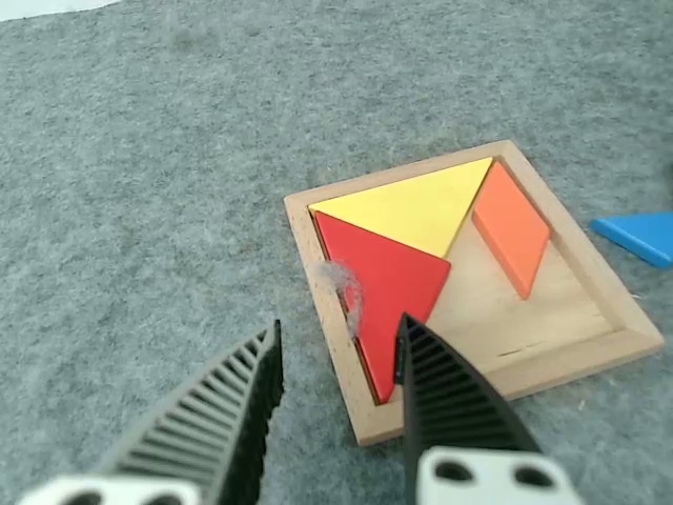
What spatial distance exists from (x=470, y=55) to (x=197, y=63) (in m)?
0.18

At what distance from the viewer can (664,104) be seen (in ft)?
0.86

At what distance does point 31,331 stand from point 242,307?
9.5 centimetres

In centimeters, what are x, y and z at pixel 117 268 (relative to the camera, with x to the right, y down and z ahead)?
(-10.5, 0.7, 23.0)

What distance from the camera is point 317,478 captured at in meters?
0.17

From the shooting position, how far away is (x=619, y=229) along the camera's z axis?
212mm

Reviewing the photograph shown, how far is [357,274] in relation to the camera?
0.20 meters

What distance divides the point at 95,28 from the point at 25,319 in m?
0.25

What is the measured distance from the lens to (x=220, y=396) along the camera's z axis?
9.9 centimetres

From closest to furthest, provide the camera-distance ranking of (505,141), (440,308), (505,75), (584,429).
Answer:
(584,429) → (440,308) → (505,141) → (505,75)

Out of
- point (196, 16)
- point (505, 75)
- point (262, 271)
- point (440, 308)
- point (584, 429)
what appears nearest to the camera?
point (584, 429)

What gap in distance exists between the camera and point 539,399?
0.18m

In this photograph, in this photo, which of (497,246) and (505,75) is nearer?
(497,246)

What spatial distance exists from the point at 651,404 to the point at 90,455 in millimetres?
211

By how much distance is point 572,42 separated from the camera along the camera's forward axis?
301mm

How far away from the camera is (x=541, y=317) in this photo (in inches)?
7.69

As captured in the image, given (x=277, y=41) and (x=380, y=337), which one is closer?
(x=380, y=337)

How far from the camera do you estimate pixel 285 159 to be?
0.861 ft

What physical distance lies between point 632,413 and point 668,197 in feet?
0.37

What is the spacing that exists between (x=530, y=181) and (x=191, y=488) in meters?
0.21

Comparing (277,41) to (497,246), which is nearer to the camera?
(497,246)

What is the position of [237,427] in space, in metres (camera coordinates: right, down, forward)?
(-0.018, 0.033, 0.089)

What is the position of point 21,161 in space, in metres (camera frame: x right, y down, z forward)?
(-0.184, -0.054, 0.281)
